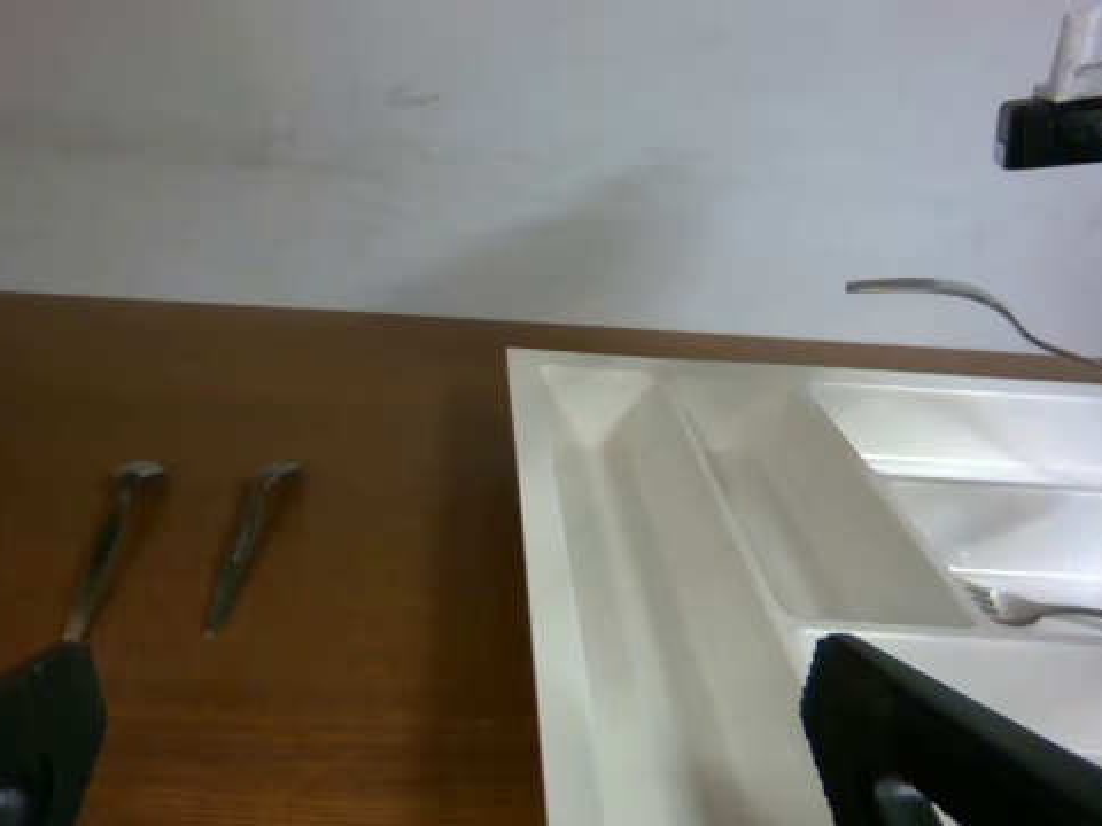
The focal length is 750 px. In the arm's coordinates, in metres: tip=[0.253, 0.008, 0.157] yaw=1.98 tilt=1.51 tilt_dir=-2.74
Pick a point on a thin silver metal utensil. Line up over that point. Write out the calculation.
Thin silver metal utensil: pixel (251, 519)
Where the gripper would land: below the picture
Gap right in the picture ≈ -0.096 m
Gap up in the picture ≈ 0.240 m
Picture right, in the arm's axes = (cos(yaw), sin(yaw)) = (cos(1.98), sin(1.98)) = (-0.398, 0.917)
Picture up, in the arm's axes = (-sin(yaw), cos(yaw)) = (-0.917, -0.398)
Move = gap right * picture right + gap up * picture up = -0.096 * (-0.398, 0.917) + 0.240 * (-0.917, -0.398) = (-0.182, -0.184) m
New position = tip + move = (0.253, 0.008) + (-0.182, -0.184) = (0.071, -0.176) m
Length of the move = sqrt((-0.182)^2 + (-0.184)^2) = 0.259 m
Lined up already (within 0.02 m)? 0.259 >= 0.02, so no
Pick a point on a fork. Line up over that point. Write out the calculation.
Fork: pixel (1020, 609)
Where the gripper would land: below the picture
Gap right in the picture ≈ 0.283 m
Gap up in the picture ≈ 0.197 m
Picture right, in the arm's axes = (cos(yaw), sin(yaw)) = (cos(1.98), sin(1.98)) = (-0.398, 0.917)
Picture up, in the arm's axes = (-sin(yaw), cos(yaw)) = (-0.917, -0.398)
Move = gap right * picture right + gap up * picture up = 0.283 * (-0.398, 0.917) + 0.197 * (-0.917, -0.398) = (-0.293, 0.181) m
New position = tip + move = (0.253, 0.008) + (-0.293, 0.181) = (-0.040, 0.189) m
Length of the move = sqrt((-0.293)^2 + 0.181^2) = 0.344 m
Lined up already (within 0.02 m)? 0.344 >= 0.02, so no
